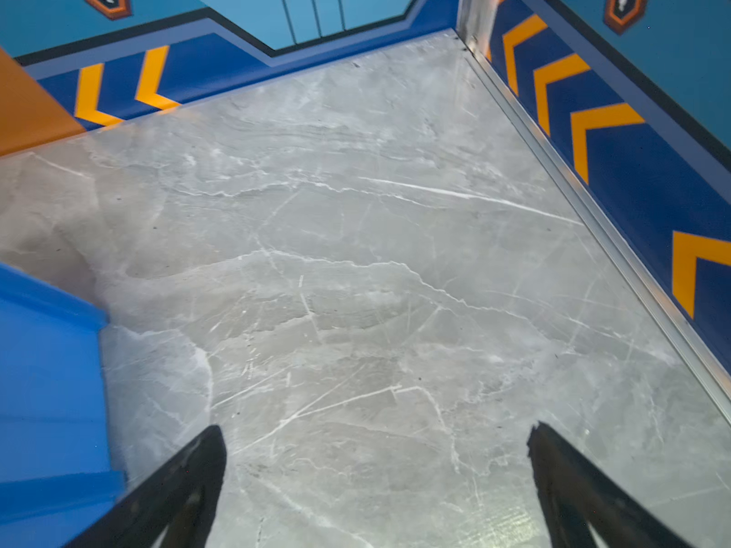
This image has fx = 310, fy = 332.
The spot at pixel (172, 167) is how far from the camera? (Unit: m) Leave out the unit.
0.381
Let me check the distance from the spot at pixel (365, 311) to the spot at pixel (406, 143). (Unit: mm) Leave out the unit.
198
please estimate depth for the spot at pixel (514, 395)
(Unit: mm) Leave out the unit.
238
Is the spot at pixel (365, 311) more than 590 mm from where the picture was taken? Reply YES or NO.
NO.
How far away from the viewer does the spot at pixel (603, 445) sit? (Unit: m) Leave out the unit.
0.219
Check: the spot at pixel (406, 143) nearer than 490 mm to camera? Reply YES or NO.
YES.
